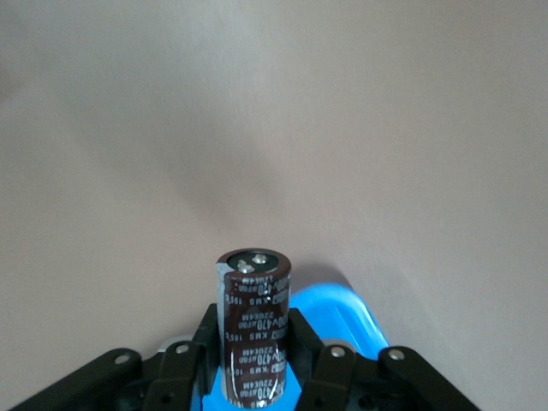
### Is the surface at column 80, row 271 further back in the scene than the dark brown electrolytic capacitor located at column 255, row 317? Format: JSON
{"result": true}

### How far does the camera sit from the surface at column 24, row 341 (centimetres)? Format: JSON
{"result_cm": 31.8}

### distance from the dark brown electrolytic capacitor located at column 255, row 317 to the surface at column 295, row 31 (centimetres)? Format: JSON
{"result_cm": 24.9}

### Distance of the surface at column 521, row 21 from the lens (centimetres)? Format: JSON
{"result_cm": 27.0}

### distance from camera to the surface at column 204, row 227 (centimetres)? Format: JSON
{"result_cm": 29.9}

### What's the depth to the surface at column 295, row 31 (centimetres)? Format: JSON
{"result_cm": 28.0}

